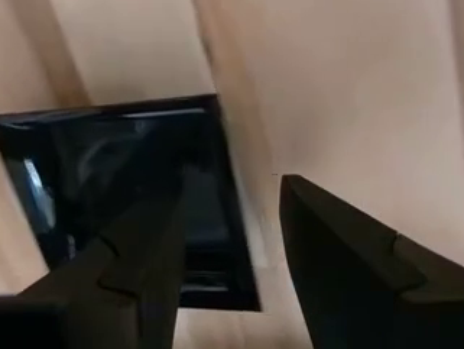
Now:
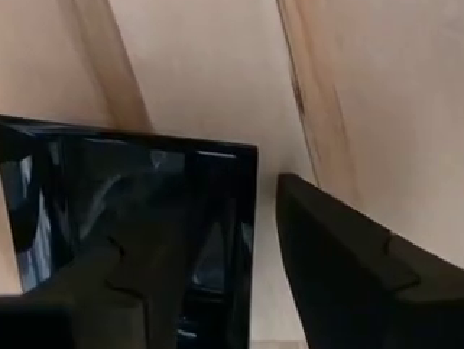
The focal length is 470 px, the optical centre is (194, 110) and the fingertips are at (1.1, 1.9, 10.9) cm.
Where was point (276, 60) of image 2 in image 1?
[185, 18]
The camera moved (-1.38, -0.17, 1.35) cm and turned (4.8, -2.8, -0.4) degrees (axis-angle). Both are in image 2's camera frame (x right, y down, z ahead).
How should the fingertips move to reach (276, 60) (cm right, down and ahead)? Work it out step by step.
Match in image 1: (185, 18)
Lens distortion: small
With the camera's turn undone = (185, 18) rotated by (-4.8, 2.8, 0.4) degrees = (208, 58)
Parallax in x = 208 - 276 = -68 px
Pixels from centre = 208 - 194 = 14 px
Depth = (focal length * move right - pixels from centre * move ahead) / parallax = (470 * (-1.38) - 14 * 1.35) / (-68) = (-648.6 - 18.9) / (-68) = -667.5 / (-68) = 9.8 cm
Right of the camera = (x - centre x) * depth / focal length = (276 - 194) * 9.8 / 470 = 1.7 cm
Down from the camera = (y - centre y) * depth / focal length = (60 - 110) * 9.8 / 470 = -1.0 cm
Offset = (right, down, depth) - fingertips = (1.7, -1.0, 9.8) - (1.1, 1.9, 10.9) = (0.6, -2.9, -1.1) cm
Between the fingers? no
